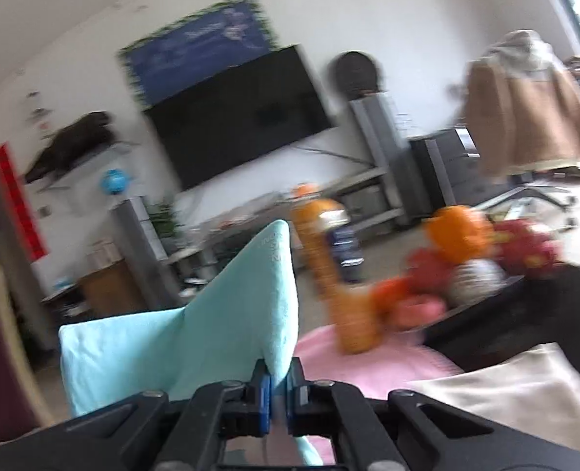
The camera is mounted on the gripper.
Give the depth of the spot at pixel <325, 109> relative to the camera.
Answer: roughly 249.7 centimetres
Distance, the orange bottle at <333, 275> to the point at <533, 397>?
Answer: roughly 35.7 centimetres
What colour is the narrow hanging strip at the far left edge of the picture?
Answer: red
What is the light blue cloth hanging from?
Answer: the black gripper's fingers
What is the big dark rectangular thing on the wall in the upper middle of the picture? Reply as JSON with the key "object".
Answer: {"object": "television"}
